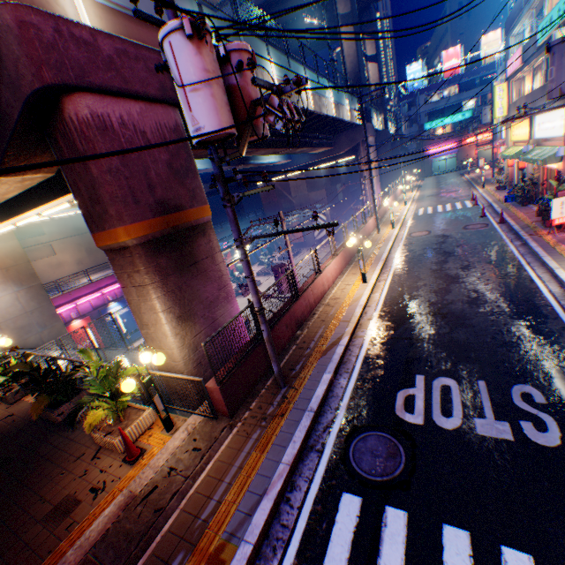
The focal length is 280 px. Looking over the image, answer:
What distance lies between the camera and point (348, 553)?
4.23 meters

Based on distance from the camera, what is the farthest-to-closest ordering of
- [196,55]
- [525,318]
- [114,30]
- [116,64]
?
1. [525,318]
2. [114,30]
3. [116,64]
4. [196,55]

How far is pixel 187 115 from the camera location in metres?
4.73

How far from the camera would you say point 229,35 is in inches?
238

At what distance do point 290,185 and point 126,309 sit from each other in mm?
32297

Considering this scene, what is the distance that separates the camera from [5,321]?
57.4ft

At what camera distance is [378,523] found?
14.7 feet

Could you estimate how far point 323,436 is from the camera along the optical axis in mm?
6215

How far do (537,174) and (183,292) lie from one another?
74.4 feet

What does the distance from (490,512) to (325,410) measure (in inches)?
133

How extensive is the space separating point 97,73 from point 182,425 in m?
8.28

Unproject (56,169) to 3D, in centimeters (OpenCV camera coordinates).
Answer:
(-649, -325, 810)

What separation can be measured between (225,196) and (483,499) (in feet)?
23.2

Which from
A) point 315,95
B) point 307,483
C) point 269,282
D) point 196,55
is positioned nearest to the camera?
point 196,55

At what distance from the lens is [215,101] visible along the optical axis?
182 inches

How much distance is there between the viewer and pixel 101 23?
7.15m

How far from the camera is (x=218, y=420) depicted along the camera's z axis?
22.9 ft

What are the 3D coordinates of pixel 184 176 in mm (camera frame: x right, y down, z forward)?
(-2846, -3104, 8242)

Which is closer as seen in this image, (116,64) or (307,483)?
(307,483)

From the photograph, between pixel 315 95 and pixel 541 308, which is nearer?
pixel 541 308

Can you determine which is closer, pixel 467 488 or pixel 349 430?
pixel 467 488

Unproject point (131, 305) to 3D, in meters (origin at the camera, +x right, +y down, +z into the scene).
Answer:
(-4.21, 0.65, 7.91)

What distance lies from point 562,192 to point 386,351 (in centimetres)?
1177
